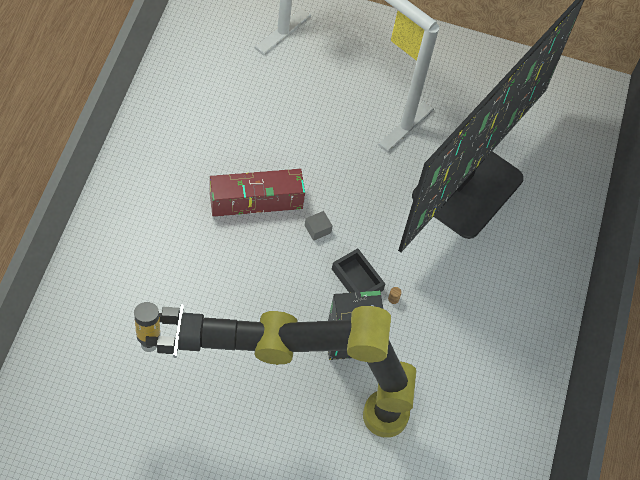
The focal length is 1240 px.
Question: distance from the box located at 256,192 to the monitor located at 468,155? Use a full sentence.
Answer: distance from the box located at 256,192 to the monitor located at 468,155 is roughly 0.45 m

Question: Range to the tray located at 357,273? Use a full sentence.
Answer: In camera coordinates, the tray located at 357,273 has a depth of 2.57 m.

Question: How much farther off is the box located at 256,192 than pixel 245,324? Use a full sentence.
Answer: Behind pixel 245,324, at a greater camera distance, sits the box located at 256,192, by 0.37 m.

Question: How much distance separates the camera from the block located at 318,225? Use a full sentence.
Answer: The block located at 318,225 is at a depth of 2.59 m.

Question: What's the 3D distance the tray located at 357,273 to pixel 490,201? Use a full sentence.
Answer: The tray located at 357,273 and pixel 490,201 are 0.35 m apart.

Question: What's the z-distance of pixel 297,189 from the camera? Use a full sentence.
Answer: The estimated depth of pixel 297,189 from the camera is 2.58 m.

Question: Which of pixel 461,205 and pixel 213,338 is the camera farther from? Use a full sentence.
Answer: Of pixel 461,205 and pixel 213,338, the more distant from the viewpoint is pixel 461,205.

